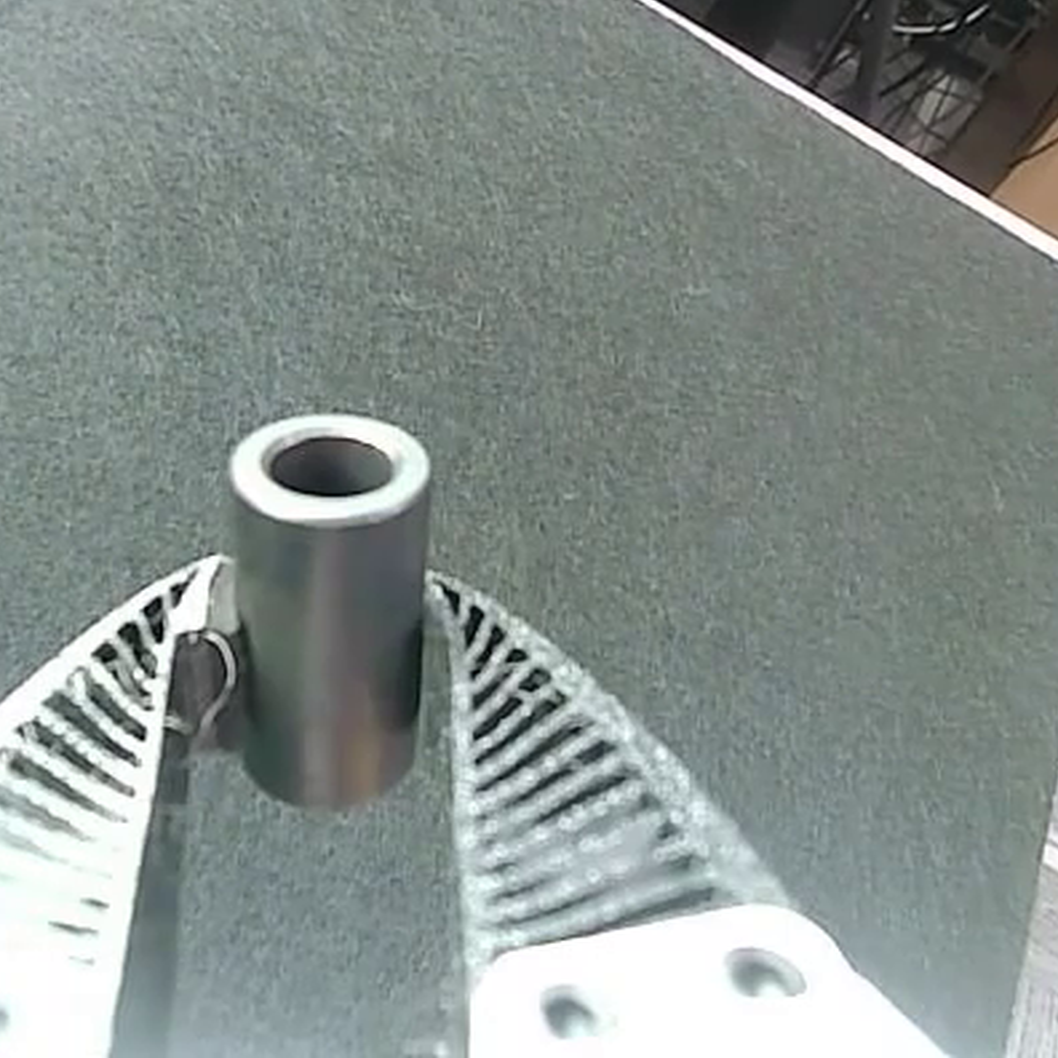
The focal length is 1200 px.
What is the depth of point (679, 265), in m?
0.33
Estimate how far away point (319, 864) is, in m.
0.20
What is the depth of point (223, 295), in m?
0.27
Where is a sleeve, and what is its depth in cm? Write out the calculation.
Pixel: (329, 671)
Opposite edges: (239, 611), (423, 611)
Size in the image = 423 − 239 = 184 px
Physical size ≈ 1.7 cm
Depth = focal length × physical size ÷ size in the image = 1200 × 1.7 ÷ 184 = 11.1 cm
